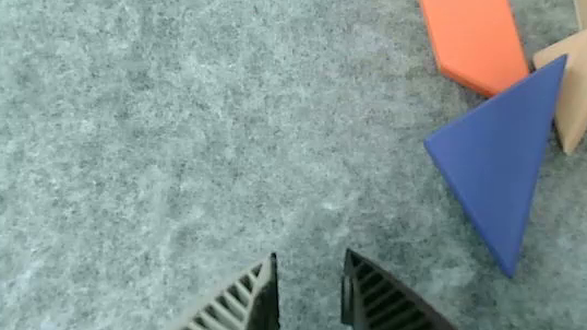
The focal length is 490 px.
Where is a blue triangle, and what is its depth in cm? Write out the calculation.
Position in the image: (487, 153)
Endpoints: (427, 138), (539, 166)
Size in the image = √((539 − 427)² + (166 − 138)²) = 115 px
Real size ≈ 3.3 cm
Depth = focal length × real size ÷ size in the image = 490 × 3.3 ÷ 115 = 14.1 cm
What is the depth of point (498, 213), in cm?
14.3
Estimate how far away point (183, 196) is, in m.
0.16
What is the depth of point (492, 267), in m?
0.15
